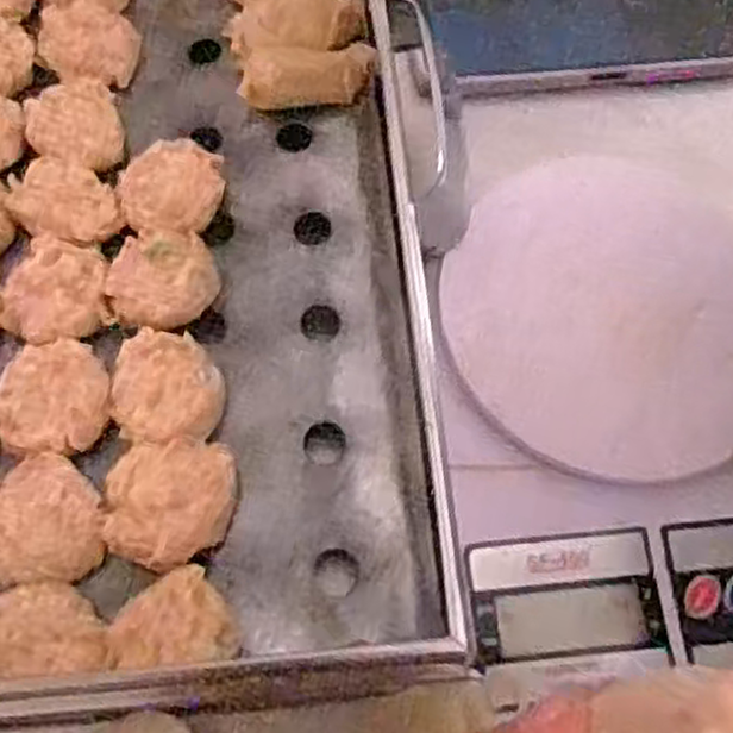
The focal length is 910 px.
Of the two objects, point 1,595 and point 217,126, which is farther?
point 217,126

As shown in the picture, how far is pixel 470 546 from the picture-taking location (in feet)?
1.12

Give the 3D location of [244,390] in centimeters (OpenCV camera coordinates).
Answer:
(-4.9, 0.9, 36.2)

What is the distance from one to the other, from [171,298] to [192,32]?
16.1 cm

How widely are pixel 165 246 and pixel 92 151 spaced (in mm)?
61

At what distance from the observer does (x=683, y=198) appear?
0.40m

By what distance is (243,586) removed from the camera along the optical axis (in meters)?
0.34

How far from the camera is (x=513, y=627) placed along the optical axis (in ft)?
1.11

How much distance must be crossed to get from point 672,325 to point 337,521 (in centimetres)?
15.1

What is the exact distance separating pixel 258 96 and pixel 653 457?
225mm

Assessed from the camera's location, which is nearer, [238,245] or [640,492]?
[640,492]

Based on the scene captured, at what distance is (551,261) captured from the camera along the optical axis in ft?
1.22

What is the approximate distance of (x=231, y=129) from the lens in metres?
0.40

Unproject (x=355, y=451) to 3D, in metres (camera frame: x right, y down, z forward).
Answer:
(-0.005, 0.032, 0.356)

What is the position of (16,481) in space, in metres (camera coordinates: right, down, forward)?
(-0.127, 0.041, 0.328)

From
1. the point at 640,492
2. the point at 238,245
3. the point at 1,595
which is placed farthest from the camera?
the point at 238,245

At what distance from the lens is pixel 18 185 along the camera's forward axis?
0.38 m

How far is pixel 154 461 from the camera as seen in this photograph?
1.093 feet

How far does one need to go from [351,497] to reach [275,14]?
22.2 cm

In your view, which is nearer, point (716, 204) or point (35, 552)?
point (35, 552)

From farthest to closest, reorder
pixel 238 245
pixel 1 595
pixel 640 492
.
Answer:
pixel 238 245 → pixel 640 492 → pixel 1 595

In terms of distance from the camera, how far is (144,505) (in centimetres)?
32.1

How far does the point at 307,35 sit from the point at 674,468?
9.50 inches
